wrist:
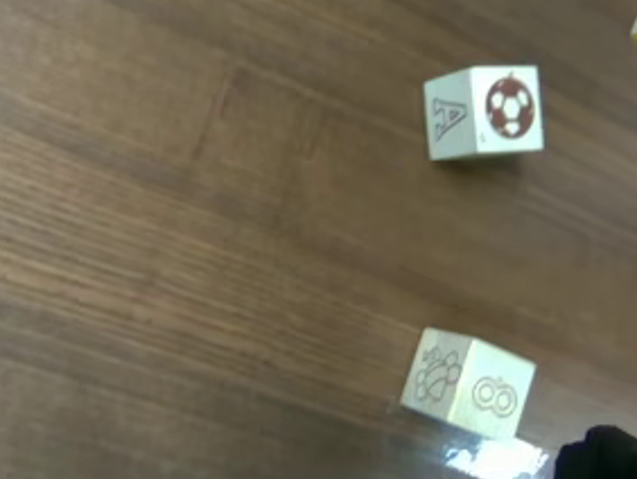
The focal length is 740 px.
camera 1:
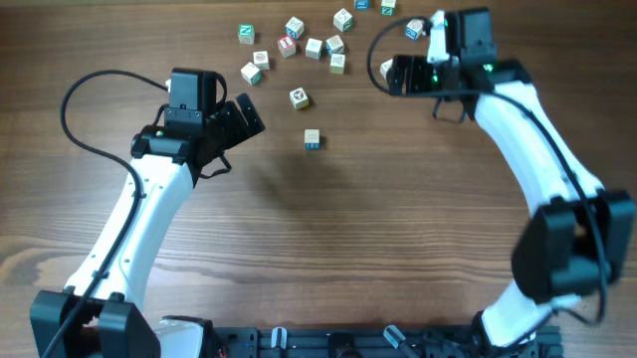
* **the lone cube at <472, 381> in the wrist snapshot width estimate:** 39 mm.
